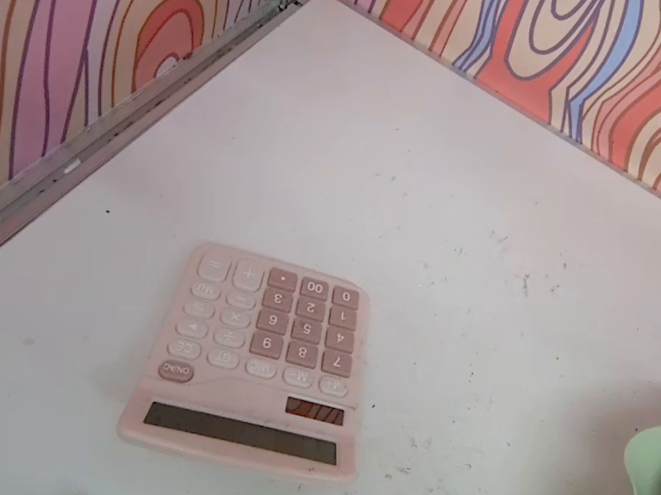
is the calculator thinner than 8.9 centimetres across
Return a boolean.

false

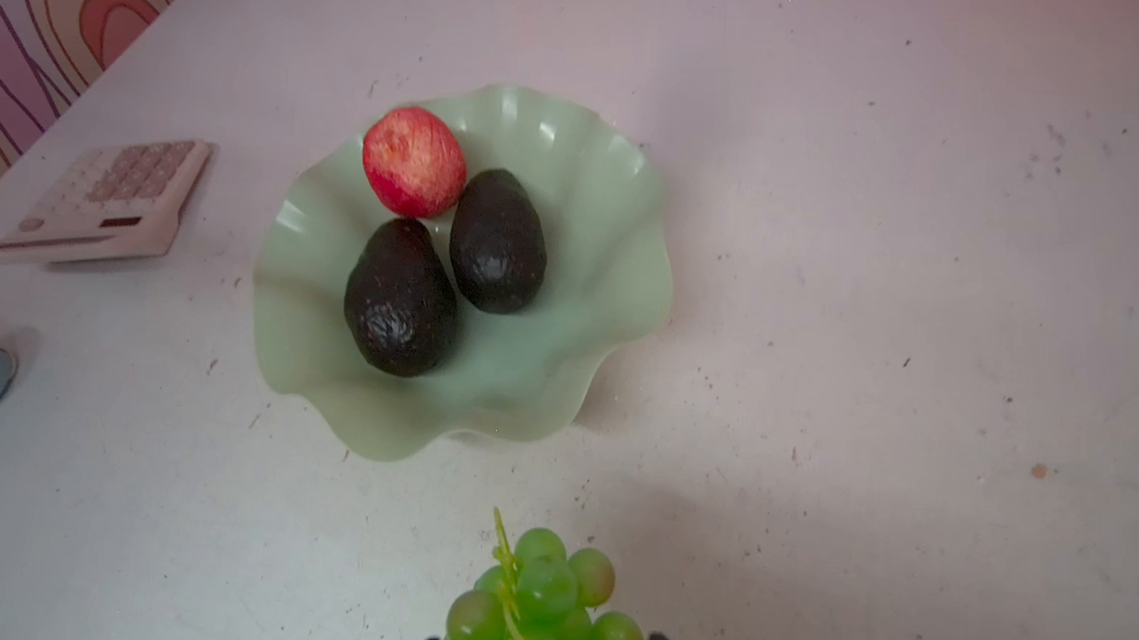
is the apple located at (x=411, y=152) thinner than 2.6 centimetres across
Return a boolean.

false

